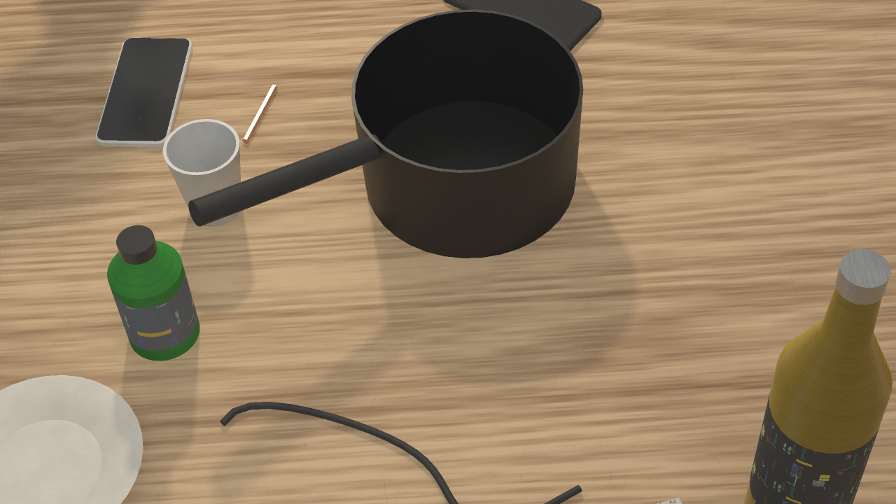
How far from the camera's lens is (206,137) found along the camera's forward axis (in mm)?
1312

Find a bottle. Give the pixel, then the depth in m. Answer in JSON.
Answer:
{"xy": [152, 295], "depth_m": 1.170}

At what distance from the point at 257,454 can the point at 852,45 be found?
28.12 inches

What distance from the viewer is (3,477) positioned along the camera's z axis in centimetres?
116.5

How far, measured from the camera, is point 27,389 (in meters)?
1.205

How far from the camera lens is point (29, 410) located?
119.8 cm

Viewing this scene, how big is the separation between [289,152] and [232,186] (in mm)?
216

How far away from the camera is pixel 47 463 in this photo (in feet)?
3.844

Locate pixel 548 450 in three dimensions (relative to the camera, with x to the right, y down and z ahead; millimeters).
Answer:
(80, 158, 1166)

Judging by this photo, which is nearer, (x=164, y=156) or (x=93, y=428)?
(x=93, y=428)

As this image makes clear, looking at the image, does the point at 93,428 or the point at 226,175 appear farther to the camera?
the point at 226,175

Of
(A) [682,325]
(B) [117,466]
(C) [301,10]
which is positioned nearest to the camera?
(B) [117,466]

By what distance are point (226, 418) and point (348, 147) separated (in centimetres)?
24.4

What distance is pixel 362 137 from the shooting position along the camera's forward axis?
1234 millimetres

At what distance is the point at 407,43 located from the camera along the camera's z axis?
4.374ft

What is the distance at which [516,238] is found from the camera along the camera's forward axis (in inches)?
50.59

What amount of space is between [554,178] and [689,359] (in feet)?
0.628

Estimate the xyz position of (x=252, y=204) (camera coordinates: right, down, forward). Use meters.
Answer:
(-0.157, -0.038, 1.177)
